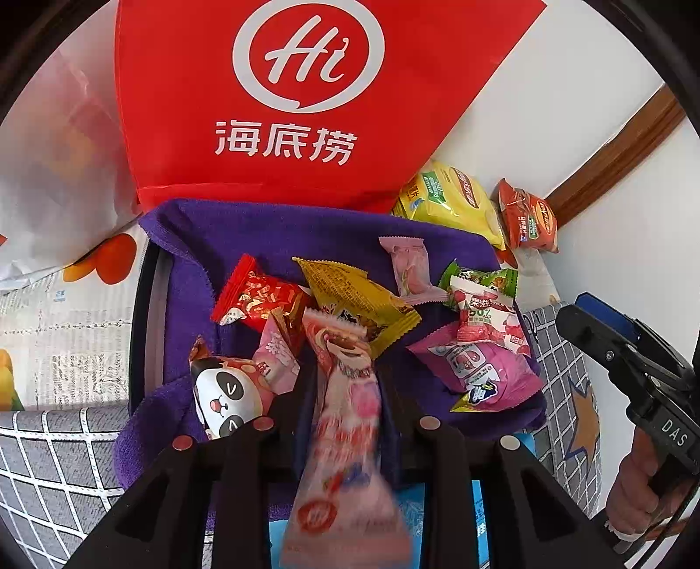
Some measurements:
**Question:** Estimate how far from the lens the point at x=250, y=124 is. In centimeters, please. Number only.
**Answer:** 13.2

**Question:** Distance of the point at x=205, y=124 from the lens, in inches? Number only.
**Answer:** 4.8

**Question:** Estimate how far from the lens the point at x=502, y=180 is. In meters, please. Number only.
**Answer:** 0.377

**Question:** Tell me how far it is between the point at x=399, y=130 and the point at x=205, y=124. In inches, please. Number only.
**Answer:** 5.0

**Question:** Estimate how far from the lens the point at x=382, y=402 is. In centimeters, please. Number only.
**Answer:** 9.6

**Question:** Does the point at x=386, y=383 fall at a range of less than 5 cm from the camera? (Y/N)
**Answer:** N

